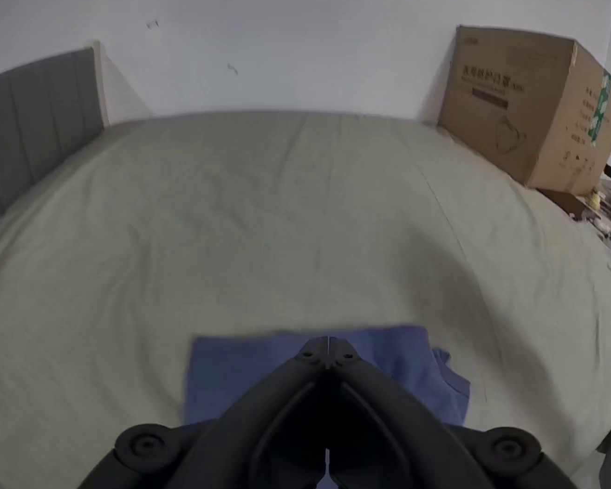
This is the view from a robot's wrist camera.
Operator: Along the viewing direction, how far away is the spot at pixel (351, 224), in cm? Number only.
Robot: 39.9
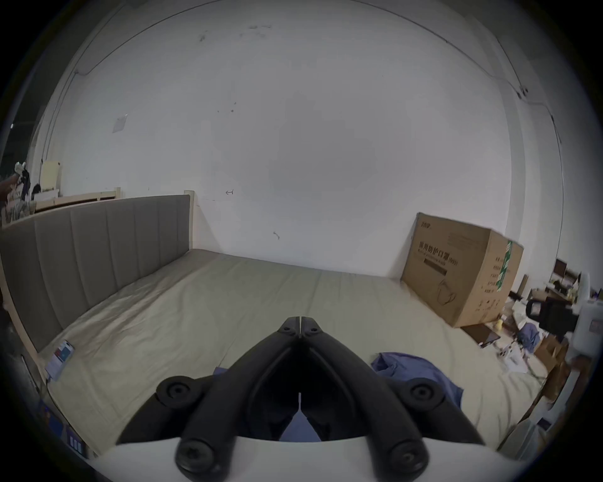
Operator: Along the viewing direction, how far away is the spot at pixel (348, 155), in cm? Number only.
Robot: 97.9
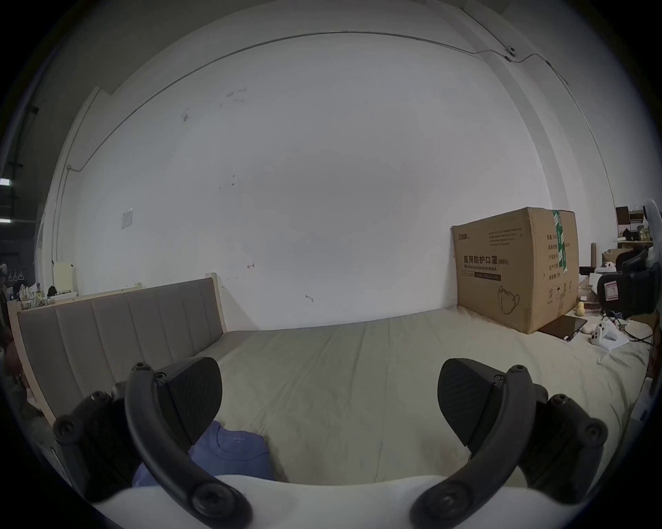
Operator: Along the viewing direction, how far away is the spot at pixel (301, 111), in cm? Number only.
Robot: 106.7
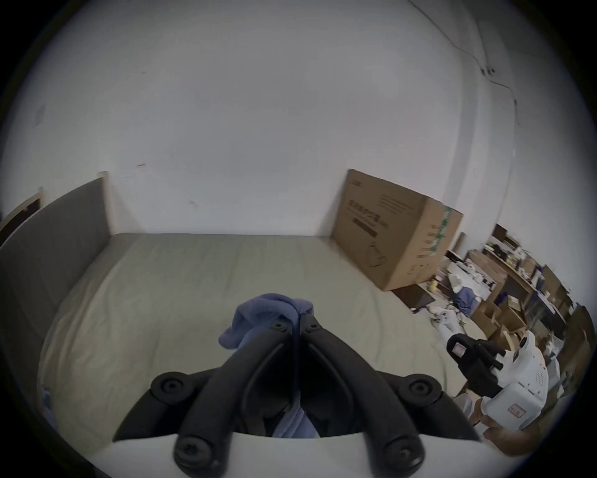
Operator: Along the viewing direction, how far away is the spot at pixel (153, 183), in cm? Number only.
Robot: 72.1
